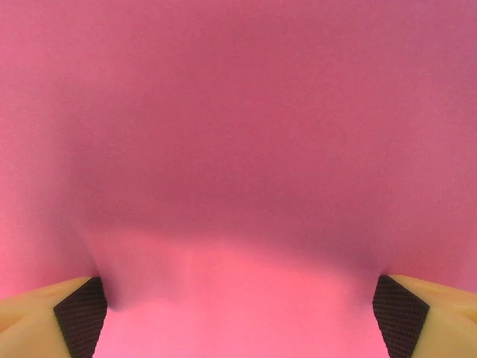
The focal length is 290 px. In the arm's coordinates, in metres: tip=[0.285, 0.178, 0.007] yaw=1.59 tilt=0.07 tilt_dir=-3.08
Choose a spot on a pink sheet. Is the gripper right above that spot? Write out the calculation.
Pink sheet: pixel (235, 159)
Going straight down, the gripper lands at: (239, 290)
Gap right in the image ≈ 0.000 m
Gap up in the image ≈ 0.044 m
Image right, in the arm's axes = (cos(yaw), sin(yaw)) = (cos(1.59), sin(1.59)) = (-0.019, 1.000)
Image up, in the arm's axes = (-sin(yaw), cos(yaw)) = (-1.000, -0.019)
Move = gap right * image right + gap up * image up = 0.000 * (-0.019, 1.000) + 0.044 * (-1.000, -0.019) = (-0.044, -0.001) m
Target = tip + move = (0.285, 0.178) + (-0.044, -0.001) = (0.241, 0.177) m
Distance to move = sqrt((-0.044)^2 + (-0.001)^2) = 0.044 m
Lined up (within 0.02 m)? 0.044 >= 0.02, so no
